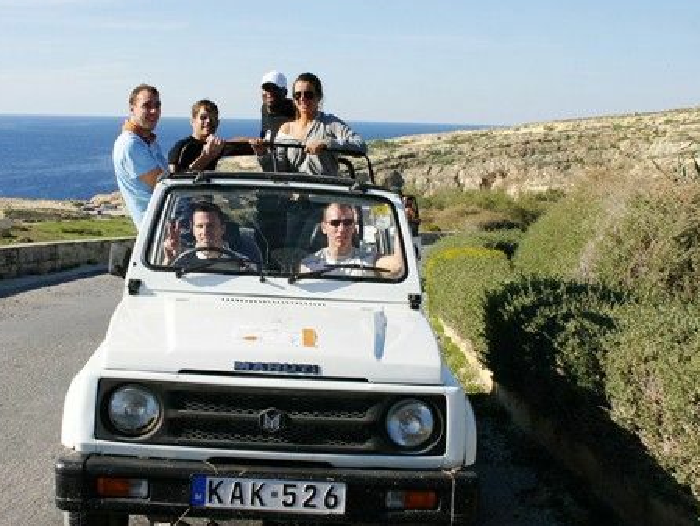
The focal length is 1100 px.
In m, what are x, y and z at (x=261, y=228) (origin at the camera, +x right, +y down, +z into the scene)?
(-0.50, -0.19, 6.18)

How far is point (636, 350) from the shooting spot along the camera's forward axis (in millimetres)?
6125

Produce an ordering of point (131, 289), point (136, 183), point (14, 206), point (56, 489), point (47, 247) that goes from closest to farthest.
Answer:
point (56, 489)
point (131, 289)
point (136, 183)
point (47, 247)
point (14, 206)

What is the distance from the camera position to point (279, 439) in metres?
4.73

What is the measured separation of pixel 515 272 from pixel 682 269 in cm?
166

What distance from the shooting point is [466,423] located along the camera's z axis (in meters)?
4.86

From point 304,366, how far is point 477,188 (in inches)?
1865

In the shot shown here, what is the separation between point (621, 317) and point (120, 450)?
3.67m

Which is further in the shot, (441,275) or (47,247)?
(47,247)

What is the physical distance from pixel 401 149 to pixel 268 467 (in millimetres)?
68236

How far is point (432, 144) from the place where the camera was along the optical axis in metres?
73.7

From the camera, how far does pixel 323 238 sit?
20.3ft

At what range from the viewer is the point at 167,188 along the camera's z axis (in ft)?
20.4

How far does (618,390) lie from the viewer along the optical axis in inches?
243

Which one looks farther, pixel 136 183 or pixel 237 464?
pixel 136 183

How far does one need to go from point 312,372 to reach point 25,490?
2.61 metres

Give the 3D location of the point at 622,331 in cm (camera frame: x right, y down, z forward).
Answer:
(165, 41, 666)

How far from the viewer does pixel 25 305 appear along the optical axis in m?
15.9

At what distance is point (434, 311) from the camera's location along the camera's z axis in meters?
13.6

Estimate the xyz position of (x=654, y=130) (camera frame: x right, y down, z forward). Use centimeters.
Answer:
(1718, -749, 6243)

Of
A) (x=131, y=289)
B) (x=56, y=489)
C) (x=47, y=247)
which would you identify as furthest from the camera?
(x=47, y=247)

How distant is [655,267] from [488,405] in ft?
9.91
